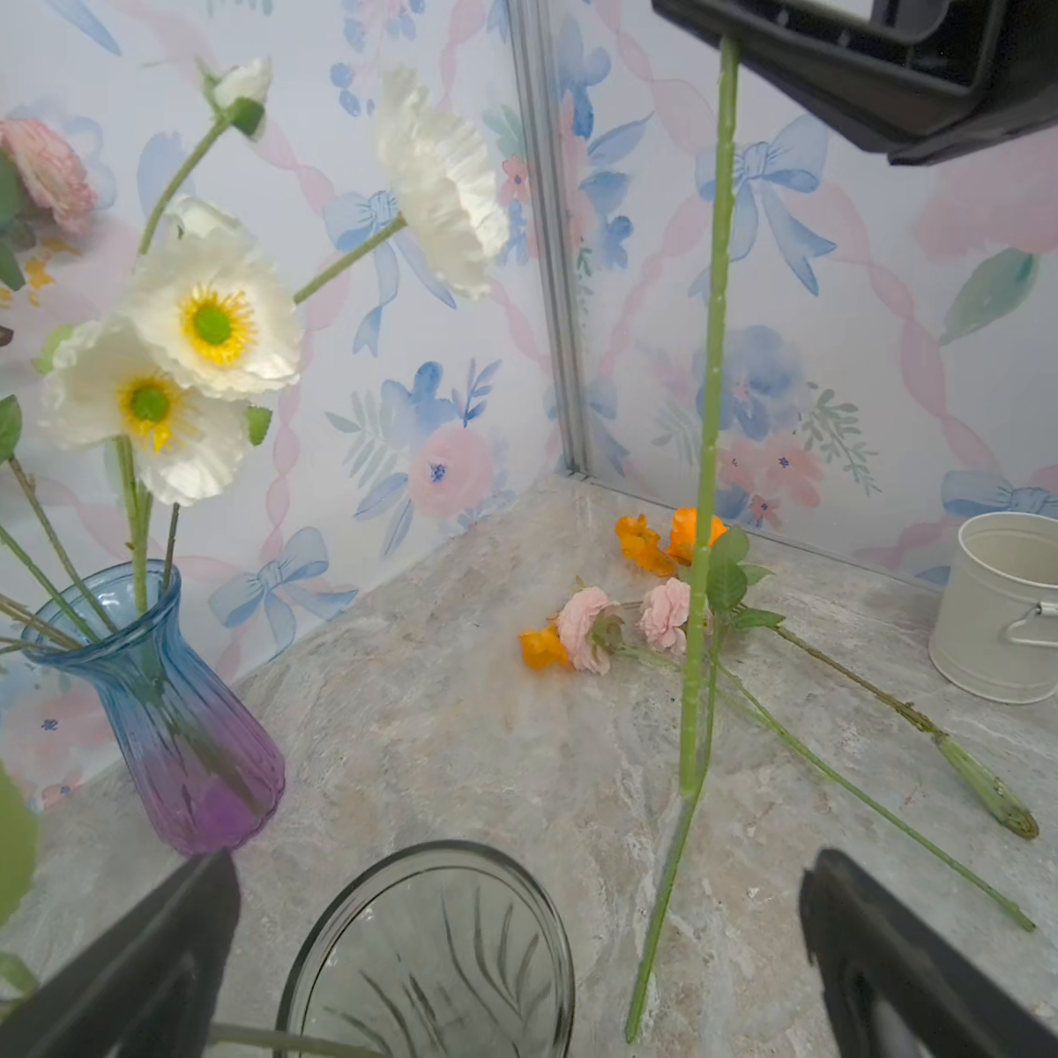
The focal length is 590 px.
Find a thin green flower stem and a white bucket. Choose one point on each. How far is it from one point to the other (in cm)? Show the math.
Thin green flower stem: pixel (728, 46), depth ≈ 15.3 cm
White bucket: pixel (999, 585), depth ≈ 44.7 cm
Offset across the image ≈ 34.4 cm
Depth offset = 44.7 − 15.3 = 29.4 cm
Straight-line distance = √(offset across the image² + depth offset²) = √(34.4² + 29.4²) = 45.3 cm
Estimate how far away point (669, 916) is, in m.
0.401
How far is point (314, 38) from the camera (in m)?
0.578
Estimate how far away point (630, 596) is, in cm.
66.9
